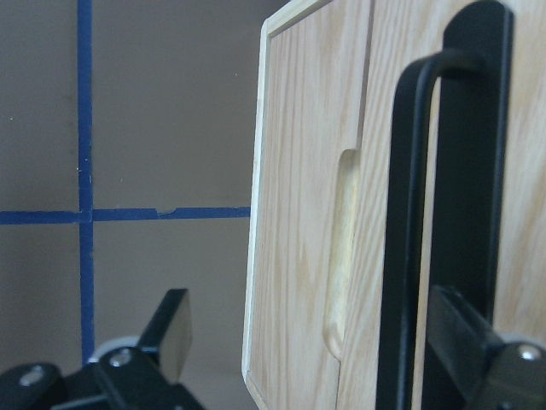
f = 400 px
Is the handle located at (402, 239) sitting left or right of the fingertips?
right
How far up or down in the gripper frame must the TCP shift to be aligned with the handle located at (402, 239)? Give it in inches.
up: 1.1in
